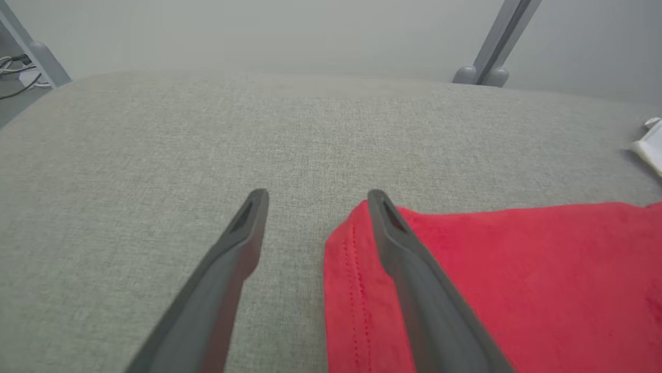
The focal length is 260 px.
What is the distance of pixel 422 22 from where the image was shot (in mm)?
473

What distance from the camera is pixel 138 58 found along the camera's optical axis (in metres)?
0.582

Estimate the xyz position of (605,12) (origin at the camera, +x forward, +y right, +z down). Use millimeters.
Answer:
(433, 496, -313)

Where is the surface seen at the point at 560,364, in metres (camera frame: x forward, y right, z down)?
(0.122, 0.110, 0.085)

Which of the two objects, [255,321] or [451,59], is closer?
[255,321]

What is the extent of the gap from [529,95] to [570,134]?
2.71 inches

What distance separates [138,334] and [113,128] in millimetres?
182

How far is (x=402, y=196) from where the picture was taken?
7.05 inches

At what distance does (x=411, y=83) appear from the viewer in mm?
278

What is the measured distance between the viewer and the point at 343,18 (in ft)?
1.572

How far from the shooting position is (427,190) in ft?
0.601

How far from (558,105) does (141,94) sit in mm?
426

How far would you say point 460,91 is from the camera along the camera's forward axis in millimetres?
271

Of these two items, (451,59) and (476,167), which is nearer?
(476,167)

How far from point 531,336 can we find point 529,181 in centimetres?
11.0

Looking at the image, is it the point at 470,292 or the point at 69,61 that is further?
the point at 69,61

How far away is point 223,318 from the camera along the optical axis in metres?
0.064

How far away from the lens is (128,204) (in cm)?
16.9

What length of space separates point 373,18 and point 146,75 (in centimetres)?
39.4

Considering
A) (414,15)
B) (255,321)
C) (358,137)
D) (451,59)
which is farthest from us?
(451,59)

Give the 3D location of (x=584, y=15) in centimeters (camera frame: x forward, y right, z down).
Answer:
(44.2, 46.1, -31.1)

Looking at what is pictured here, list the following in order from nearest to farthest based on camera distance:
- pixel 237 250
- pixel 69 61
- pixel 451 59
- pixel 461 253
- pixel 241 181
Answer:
1. pixel 237 250
2. pixel 461 253
3. pixel 241 181
4. pixel 451 59
5. pixel 69 61

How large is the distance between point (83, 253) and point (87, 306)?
0.035m
